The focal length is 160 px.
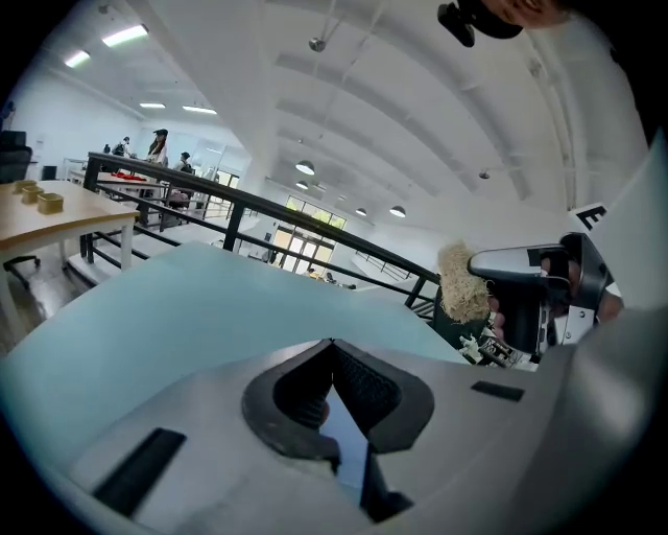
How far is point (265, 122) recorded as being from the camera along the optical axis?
3175 mm

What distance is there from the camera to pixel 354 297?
0.709 m

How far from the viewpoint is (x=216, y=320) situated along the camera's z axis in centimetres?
26.3

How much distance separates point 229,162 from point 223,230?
481.1 cm

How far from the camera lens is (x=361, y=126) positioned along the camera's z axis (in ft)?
10.210

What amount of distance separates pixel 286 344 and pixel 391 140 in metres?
4.471

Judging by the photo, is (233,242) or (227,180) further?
(227,180)

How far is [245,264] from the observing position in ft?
1.851

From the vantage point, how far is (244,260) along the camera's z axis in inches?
23.25

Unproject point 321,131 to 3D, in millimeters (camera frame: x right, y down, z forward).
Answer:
(-268, -3617, 3675)

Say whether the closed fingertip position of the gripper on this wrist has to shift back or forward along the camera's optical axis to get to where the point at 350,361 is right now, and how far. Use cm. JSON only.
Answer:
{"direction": "back", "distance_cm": 2.7}

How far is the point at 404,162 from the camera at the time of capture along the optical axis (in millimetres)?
3694

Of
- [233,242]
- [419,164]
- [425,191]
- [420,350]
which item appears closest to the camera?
[420,350]

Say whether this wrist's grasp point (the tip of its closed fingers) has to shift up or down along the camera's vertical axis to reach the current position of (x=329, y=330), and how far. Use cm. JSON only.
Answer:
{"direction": "down", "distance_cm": 13.7}

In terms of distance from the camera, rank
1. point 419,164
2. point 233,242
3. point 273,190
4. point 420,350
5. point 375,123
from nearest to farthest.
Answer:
1. point 420,350
2. point 233,242
3. point 375,123
4. point 419,164
5. point 273,190

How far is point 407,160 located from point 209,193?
14.968 feet

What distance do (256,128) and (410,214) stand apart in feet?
18.410

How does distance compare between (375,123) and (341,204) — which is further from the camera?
(341,204)

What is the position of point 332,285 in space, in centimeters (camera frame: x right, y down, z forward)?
(0.4, 12.6, 73.9)

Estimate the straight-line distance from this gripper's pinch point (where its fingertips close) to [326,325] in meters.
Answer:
0.330

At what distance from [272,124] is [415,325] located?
549.7 centimetres

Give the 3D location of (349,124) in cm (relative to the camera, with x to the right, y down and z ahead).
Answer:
(44.1, -337.2, 319.0)

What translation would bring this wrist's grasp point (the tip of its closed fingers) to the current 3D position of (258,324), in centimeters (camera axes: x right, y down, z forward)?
(-16.9, 9.0, 20.1)

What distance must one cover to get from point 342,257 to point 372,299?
19.442 ft

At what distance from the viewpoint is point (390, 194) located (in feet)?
18.527

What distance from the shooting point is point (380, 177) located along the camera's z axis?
4898mm

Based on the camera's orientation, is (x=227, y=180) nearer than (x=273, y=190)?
Yes
